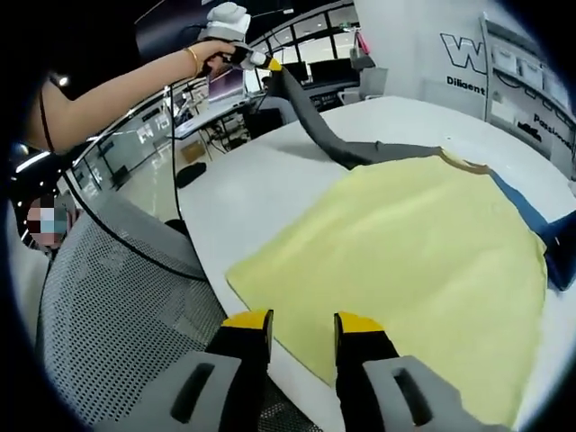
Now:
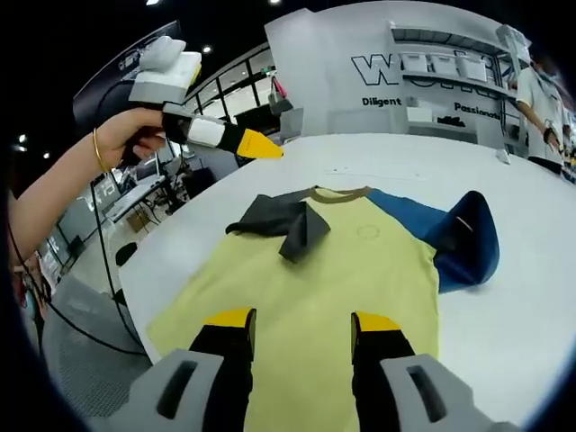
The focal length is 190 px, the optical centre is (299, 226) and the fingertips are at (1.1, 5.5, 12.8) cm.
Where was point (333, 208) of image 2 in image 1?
[461, 174]
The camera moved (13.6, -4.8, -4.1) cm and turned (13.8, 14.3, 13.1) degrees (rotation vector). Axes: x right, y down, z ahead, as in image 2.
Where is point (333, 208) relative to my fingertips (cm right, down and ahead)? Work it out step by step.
Match in image 1: (461, 174)
Lens distortion: too large to triangulate
Depth ≈ 35.3 cm
Right of the camera = (x − centre x) × depth / focal length = (333 − 299) × 35.3 / 190 = 6.3 cm
Down from the camera = (y − centre y) × depth / focal length = (208 − 226) × 35.3 / 190 = -3.3 cm
From the fingertips = (right, down, depth) − fingertips = (6.3, -3.3, 35.3) − (1.1, 5.5, 12.8) = (5.2, -8.8, 22.5) cm
Between the fingers? no
